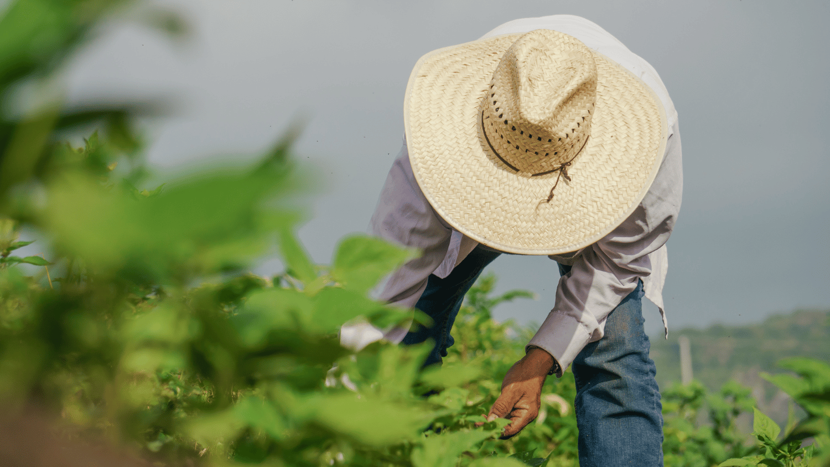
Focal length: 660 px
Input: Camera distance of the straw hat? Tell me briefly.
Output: About 998 mm.
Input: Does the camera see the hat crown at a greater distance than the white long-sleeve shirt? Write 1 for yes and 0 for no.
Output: 0
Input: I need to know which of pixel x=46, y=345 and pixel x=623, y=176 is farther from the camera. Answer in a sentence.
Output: It's pixel x=623, y=176.
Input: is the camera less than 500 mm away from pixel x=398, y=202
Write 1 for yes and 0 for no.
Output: 0
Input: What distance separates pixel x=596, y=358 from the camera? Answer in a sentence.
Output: I'd estimate 1190 mm.
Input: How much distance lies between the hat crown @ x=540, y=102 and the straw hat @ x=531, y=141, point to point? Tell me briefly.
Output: Roughly 61 mm.
